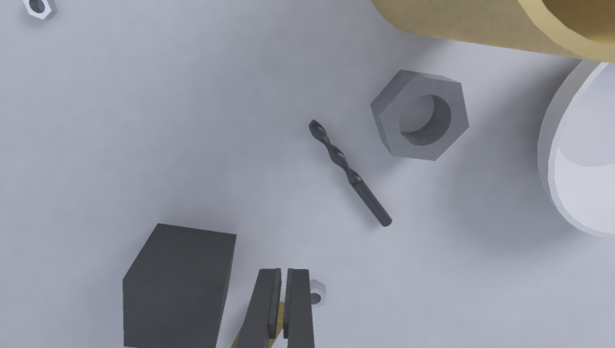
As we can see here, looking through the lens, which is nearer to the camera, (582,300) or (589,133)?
(589,133)

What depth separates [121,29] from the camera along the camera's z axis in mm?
150

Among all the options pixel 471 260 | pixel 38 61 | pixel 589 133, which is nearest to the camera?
pixel 38 61

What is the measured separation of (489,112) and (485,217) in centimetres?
6.8

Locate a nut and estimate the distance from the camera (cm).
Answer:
(319, 296), 22.1 cm

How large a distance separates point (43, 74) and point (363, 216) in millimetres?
180

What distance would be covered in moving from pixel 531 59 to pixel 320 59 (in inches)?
4.19

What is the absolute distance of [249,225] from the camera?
200 millimetres

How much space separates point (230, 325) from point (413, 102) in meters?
0.192

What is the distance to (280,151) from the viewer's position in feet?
0.591

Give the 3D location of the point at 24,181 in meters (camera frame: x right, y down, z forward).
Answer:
(-0.154, 0.004, 0.180)

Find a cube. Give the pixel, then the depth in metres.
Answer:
(178, 288), 0.158 metres

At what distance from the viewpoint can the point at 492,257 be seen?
0.221 m

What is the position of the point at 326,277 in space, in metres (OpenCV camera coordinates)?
(0.013, 0.069, 0.220)

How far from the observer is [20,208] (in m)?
0.186

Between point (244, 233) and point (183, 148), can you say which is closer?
point (183, 148)

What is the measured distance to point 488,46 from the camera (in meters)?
0.162

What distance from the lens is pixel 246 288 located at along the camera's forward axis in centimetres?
22.1

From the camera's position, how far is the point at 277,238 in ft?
0.671
